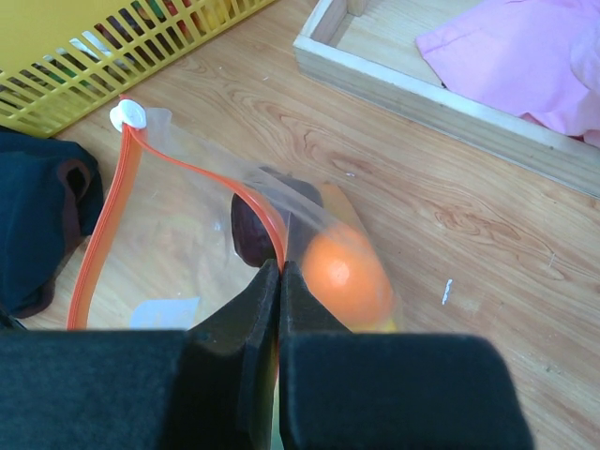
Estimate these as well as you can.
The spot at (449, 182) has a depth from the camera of 38.2 cm.
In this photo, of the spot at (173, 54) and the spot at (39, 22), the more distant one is the spot at (173, 54).
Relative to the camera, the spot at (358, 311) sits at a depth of 25.7 cm.
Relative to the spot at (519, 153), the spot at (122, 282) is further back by 6.7 cm.
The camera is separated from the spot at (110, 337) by 3.3 cm.
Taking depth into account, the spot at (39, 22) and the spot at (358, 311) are 39.1 cm apart.
